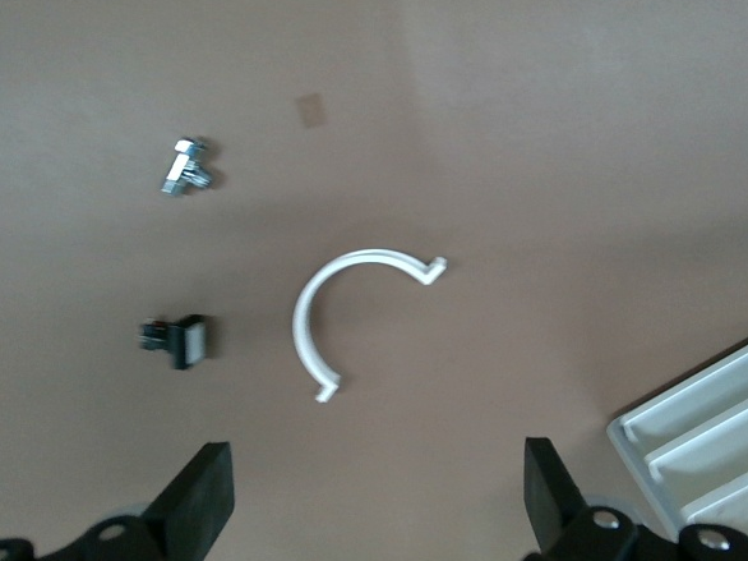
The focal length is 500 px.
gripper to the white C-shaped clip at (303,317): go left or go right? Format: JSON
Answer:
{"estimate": "left"}
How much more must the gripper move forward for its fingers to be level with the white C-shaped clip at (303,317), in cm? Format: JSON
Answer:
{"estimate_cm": 34.0}
